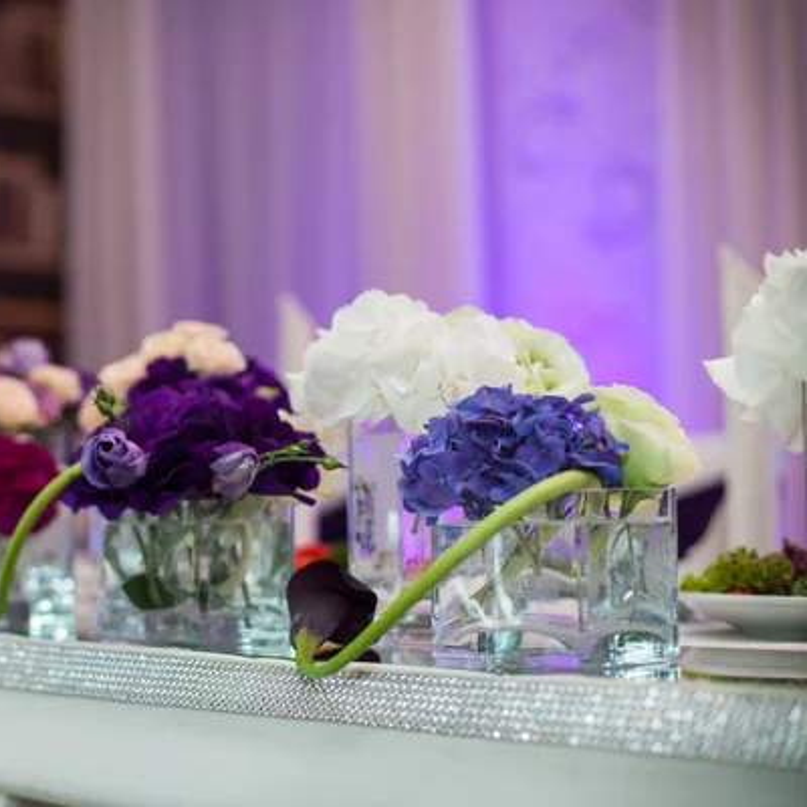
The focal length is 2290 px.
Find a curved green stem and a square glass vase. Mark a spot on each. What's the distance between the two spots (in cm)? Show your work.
Curved green stem: pixel (440, 571), depth ≈ 126.7 cm
Square glass vase: pixel (565, 588), depth ≈ 134.1 cm
Gap across the image ≈ 8.2 cm
Depth gap = 134.1 − 126.7 = 7.4 cm
Distance = √(gap across the image² + depth gap²) = √(8.2² + 7.4²) = 11.0 cm
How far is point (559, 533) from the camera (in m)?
1.33
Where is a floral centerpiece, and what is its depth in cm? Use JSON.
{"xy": [529, 539], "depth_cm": 133.4}
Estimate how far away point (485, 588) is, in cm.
135.2
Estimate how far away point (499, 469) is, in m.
1.33
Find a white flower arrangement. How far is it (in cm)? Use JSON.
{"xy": [424, 362], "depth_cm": 144.5}
